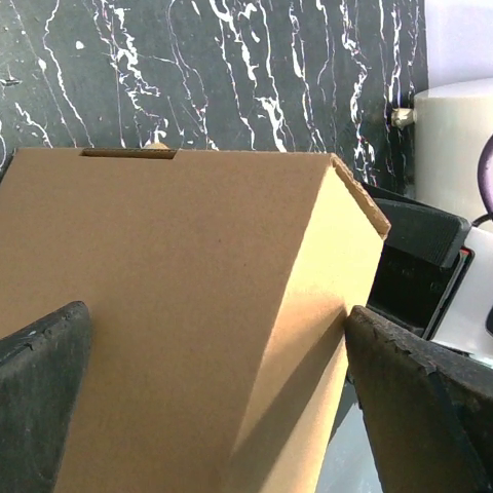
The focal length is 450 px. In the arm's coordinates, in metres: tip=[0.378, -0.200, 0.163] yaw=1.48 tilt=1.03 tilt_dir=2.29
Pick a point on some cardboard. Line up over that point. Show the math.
Cardboard: pixel (213, 247)
Going straight down, the gripper lands at: (214, 303)
Gap right in the picture ≈ -0.011 m
Gap up in the picture ≈ 0.022 m
Picture right, in the arm's axes = (cos(yaw), sin(yaw)) = (cos(1.48), sin(1.48)) = (0.091, 0.996)
Picture up, in the arm's axes = (-sin(yaw), cos(yaw)) = (-0.996, 0.091)
Move = gap right * picture right + gap up * picture up = -0.011 * (0.091, 0.996) + 0.022 * (-0.996, 0.091) = (-0.023, -0.009) m
Target = tip + move = (0.378, -0.200) + (-0.023, -0.009) = (0.355, -0.209) m
Distance to move = sqrt((-0.023)^2 + (-0.009)^2) = 0.025 m
Lined up already (within 0.02 m)? 0.025 >= 0.02, so no
